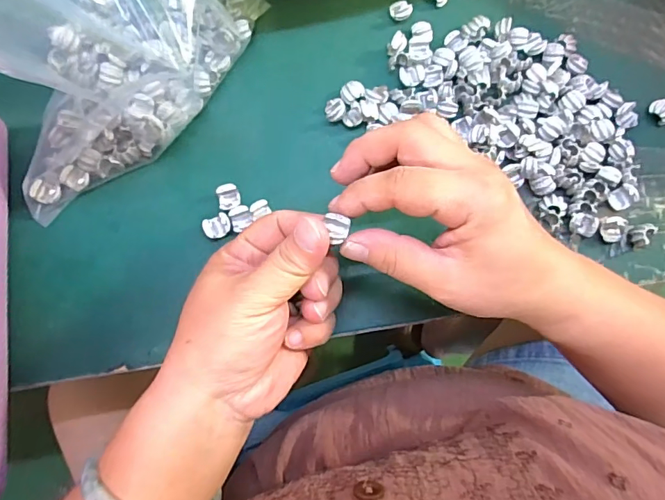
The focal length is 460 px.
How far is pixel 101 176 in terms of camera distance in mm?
314

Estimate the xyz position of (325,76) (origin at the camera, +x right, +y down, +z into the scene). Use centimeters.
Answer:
(-0.5, -12.5, 33.1)

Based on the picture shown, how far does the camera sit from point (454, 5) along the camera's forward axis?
33.8 centimetres

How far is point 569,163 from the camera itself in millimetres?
305

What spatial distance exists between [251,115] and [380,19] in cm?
12.1

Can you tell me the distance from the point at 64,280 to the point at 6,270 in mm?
36

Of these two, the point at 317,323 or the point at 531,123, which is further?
the point at 531,123

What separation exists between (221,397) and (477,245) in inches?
5.38

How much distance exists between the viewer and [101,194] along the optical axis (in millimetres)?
318

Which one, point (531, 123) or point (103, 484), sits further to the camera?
point (531, 123)

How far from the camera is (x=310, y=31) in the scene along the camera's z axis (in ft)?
1.122

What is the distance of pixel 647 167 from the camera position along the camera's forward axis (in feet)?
1.030

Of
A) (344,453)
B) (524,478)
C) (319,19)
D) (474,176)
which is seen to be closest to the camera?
(524,478)

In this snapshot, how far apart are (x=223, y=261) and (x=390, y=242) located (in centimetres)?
8.6

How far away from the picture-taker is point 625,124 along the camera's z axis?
314 millimetres

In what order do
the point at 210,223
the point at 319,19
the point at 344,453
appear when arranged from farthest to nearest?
1. the point at 319,19
2. the point at 210,223
3. the point at 344,453

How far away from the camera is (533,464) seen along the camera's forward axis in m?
0.184

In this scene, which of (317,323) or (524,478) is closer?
(524,478)

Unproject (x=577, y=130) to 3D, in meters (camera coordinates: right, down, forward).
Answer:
(0.167, -0.082, 0.309)

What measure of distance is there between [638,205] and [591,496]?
0.702 ft

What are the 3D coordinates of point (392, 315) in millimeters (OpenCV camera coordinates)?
(39, 42, 298)

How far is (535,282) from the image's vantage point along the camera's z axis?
0.688 ft

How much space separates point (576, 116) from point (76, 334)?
36.0 centimetres
